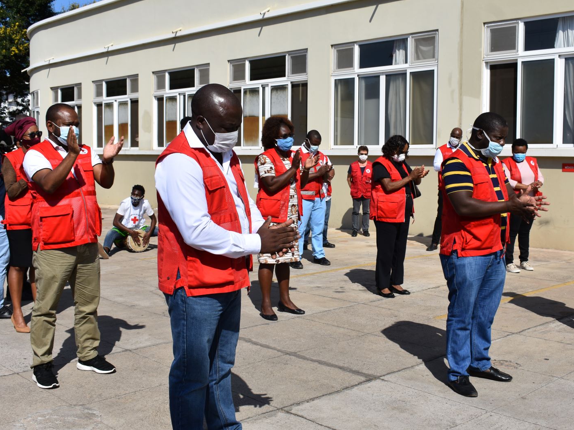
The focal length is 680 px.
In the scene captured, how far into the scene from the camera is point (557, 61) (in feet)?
38.9

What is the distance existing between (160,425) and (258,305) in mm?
3452

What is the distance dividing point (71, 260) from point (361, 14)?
35.7ft

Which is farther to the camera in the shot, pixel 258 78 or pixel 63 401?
pixel 258 78

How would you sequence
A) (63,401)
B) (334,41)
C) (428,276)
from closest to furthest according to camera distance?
(63,401), (428,276), (334,41)

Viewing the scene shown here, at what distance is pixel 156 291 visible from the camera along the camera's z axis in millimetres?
8519

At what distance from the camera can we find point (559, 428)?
4142 mm

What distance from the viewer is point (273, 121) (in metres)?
7.15

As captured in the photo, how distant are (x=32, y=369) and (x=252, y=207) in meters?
2.38

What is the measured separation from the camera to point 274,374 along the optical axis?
5.23 meters

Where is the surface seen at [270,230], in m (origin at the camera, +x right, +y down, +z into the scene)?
(-0.08, 0.07, 3.35)

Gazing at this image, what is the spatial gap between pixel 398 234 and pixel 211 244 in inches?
209

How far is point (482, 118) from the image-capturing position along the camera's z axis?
16.1ft

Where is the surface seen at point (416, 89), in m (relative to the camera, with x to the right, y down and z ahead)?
(2.65, -2.57, 13.86)

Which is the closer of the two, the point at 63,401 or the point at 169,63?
the point at 63,401

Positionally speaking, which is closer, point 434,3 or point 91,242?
point 91,242

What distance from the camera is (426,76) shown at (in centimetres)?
1361

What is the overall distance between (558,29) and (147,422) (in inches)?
408

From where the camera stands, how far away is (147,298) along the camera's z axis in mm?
8114

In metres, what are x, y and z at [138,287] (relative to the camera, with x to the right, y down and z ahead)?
(-1.92, 0.93, 8.87)

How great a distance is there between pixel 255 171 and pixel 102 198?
16.2 meters

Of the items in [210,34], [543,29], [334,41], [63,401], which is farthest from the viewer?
[210,34]

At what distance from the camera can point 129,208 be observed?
11.9 metres
